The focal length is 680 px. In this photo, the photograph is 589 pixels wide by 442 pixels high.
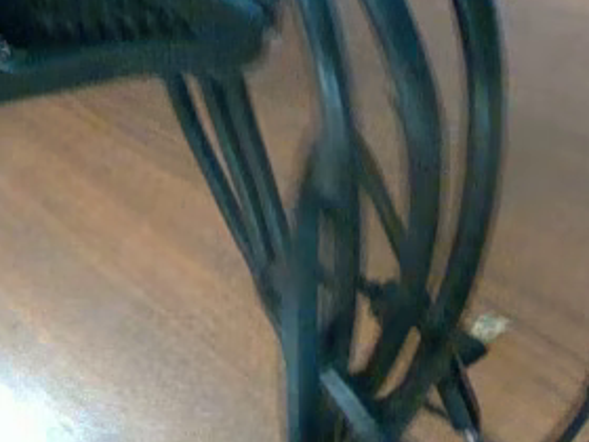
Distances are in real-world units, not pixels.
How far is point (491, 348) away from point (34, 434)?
31.3cm

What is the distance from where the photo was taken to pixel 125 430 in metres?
0.437

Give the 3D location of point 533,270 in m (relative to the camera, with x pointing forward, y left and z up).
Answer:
(0.411, -0.143, -0.030)

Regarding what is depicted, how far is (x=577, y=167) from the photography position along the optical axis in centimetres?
44.6

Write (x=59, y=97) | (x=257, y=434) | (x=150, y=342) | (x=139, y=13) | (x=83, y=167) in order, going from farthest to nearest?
1. (x=59, y=97)
2. (x=83, y=167)
3. (x=150, y=342)
4. (x=257, y=434)
5. (x=139, y=13)

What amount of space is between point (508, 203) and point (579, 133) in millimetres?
70

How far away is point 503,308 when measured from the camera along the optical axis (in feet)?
1.319

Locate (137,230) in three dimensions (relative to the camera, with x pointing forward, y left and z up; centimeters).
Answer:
(54.7, 12.6, -0.8)

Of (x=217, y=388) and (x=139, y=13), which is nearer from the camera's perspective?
(x=139, y=13)

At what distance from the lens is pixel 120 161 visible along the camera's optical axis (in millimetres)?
609

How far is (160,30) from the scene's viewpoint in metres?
0.148

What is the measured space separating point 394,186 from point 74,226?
0.274 metres

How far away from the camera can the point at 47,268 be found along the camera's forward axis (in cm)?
55.8

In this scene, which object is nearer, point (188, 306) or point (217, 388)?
point (217, 388)

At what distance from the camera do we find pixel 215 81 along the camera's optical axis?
16.3 cm

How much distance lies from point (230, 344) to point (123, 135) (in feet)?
0.869

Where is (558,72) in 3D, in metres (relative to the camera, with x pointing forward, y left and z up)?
(0.501, -0.187, 0.104)

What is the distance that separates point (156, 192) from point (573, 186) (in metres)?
0.317

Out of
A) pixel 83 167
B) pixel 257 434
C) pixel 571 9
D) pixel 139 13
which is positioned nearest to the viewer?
pixel 139 13

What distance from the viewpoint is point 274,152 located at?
1.799 feet

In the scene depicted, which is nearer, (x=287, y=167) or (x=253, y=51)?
(x=253, y=51)

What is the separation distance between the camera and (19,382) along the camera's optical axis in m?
0.494

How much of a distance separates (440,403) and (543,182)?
164 millimetres
